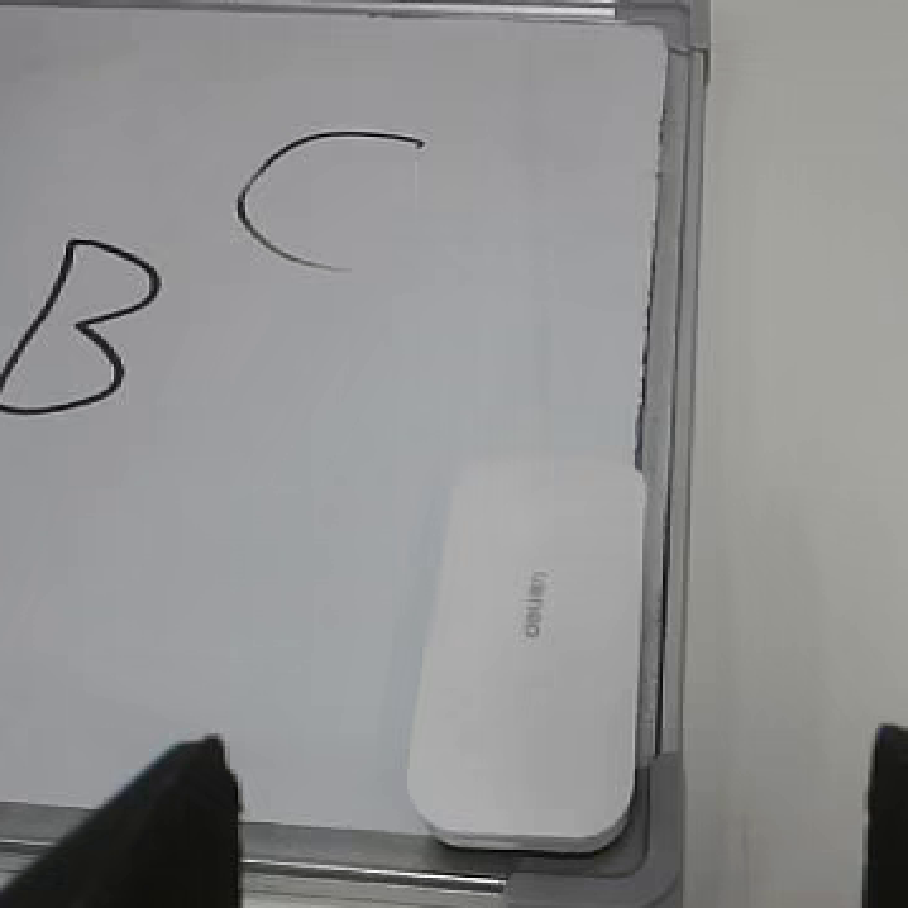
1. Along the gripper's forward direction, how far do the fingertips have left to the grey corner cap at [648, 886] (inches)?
Around 6.2 inches
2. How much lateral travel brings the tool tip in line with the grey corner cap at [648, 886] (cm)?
Right: 2.9 centimetres
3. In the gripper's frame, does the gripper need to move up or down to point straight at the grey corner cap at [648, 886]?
Down
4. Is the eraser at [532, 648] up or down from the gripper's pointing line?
Down
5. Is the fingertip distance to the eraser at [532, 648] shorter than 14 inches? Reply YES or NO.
YES
